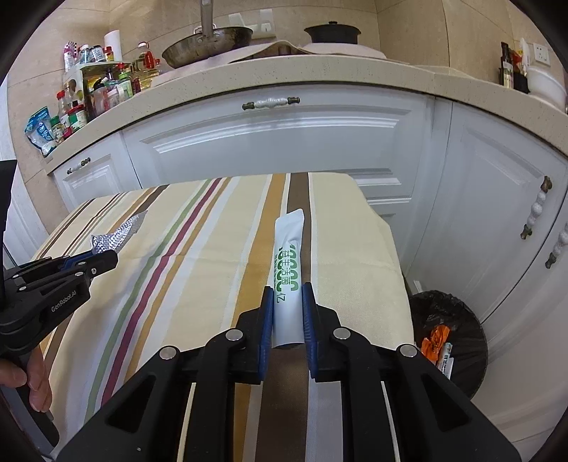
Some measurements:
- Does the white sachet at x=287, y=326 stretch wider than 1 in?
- nope
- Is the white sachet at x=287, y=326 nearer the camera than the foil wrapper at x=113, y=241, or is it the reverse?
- The white sachet is nearer the lens.
